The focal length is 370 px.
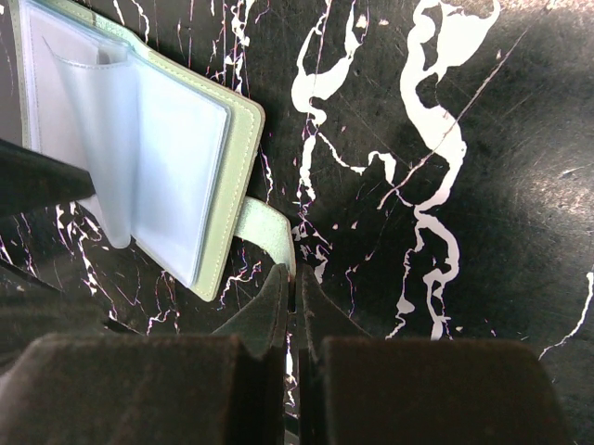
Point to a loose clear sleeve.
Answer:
(102, 139)

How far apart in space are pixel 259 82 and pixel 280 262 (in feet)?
0.25

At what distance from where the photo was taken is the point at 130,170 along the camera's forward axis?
0.18 metres

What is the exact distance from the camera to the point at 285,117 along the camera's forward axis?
14.1cm

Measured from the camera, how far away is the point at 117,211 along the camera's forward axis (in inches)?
7.49

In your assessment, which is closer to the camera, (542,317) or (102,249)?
(542,317)

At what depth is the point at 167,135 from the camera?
15.7cm

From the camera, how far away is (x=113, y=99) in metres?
0.16

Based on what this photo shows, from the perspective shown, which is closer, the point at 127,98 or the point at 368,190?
the point at 368,190

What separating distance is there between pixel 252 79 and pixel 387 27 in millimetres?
54

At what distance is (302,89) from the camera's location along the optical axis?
0.13 metres

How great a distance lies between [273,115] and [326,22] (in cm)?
3.8

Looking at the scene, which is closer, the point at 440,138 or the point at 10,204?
the point at 440,138

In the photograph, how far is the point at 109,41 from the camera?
154 mm

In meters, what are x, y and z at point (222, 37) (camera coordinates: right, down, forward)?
(-0.029, -0.073, 0.140)

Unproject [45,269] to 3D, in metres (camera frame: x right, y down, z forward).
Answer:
(-0.201, 0.034, 0.287)

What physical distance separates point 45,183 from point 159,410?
0.603ft

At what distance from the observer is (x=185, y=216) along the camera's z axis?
0.549ft
